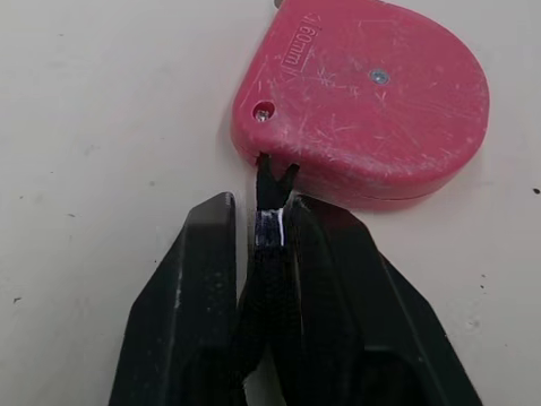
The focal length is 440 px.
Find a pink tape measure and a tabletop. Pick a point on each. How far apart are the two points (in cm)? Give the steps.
Pink tape measure: pixel (376, 105), depth ≈ 10.1 cm
Tabletop: pixel (36, 70), depth ≈ 12.2 cm
Difference in the image plane ≈ 8.8 cm
Depth difference = 12.2 − 10.1 = 2.1 cm
Total distance = √(difference in the image plane² + depth difference²) = √(8.8² + 2.1²) = 9.0 cm
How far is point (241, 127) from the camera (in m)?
0.097
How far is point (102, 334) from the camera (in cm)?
8.9
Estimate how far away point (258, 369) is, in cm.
8.0
